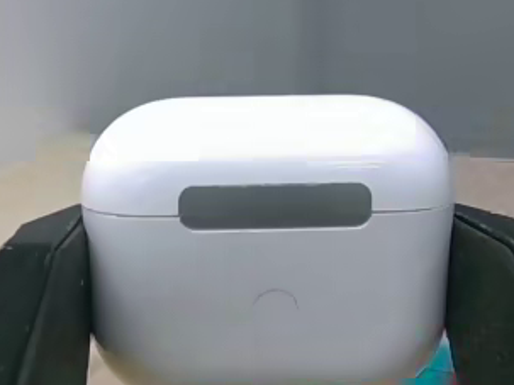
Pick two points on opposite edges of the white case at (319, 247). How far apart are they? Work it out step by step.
Physical size: about 4.8 cm
Edges: (91, 251), (449, 246)
Size in pixels = sqrt((449 - 91)^2 + (251 - 246)^2) = 358 px
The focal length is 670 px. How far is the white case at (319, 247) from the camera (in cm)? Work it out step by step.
Depth = focal length * physical size / size in pixels = 670 * 4.8 / 358 = 9.0 cm
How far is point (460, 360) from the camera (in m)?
0.089
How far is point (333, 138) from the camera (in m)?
0.085
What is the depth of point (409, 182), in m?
0.084
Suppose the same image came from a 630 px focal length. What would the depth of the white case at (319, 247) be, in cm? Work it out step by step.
Depth = focal length * physical size / size in pixels = 630 * 4.8 / 358 = 8.4 cm
